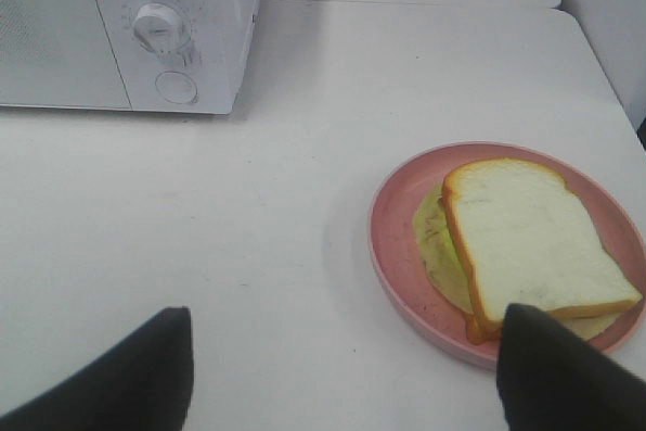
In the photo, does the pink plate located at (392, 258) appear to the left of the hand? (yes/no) no
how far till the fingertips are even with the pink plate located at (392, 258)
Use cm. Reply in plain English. For the fingertips to be even with the pink plate located at (392, 258), the arm must advance 27.5 cm.
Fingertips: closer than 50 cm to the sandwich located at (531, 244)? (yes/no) yes
